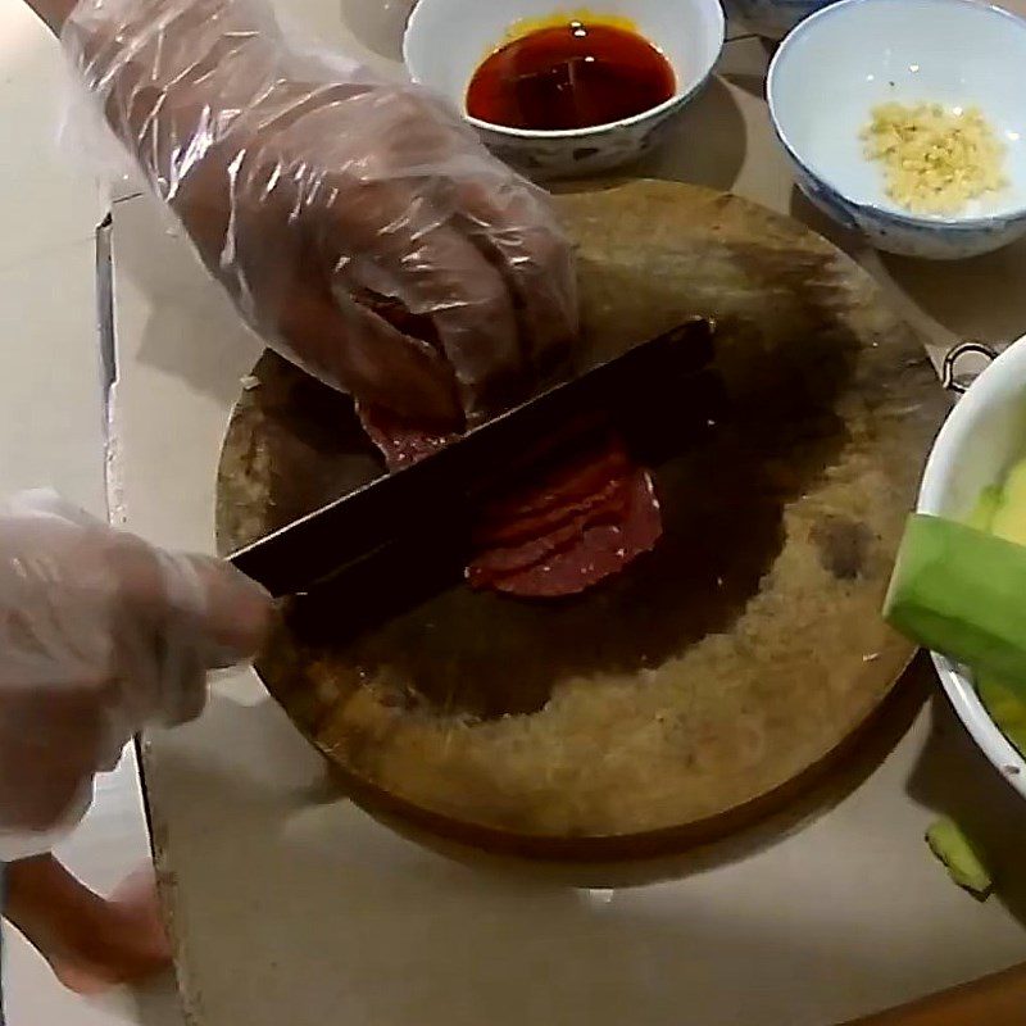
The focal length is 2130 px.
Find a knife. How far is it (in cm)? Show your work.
Location: (468, 464)
Endpoints: (249, 576), (711, 334)
Size in pixels = sqrt((711 - 249)^2 + (576 - 334)^2) = 522 px
True size: about 20.3 cm
Distance from the camera = focal length * true size / size in pixels = 2130 * 20.3 / 522 = 82.8 cm
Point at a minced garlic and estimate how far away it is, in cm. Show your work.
Location: (934, 155)
Endpoints: (861, 132), (1007, 180)
Size in pixels = sqrt((1007 - 861)^2 + (180 - 132)^2) = 154 px
True size: about 6.7 cm
Distance from the camera = focal length * true size / size in pixels = 2130 * 6.7 / 154 = 92.7 cm
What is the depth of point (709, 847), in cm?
79.1
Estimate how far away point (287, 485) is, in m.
0.857
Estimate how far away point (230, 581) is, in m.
0.776
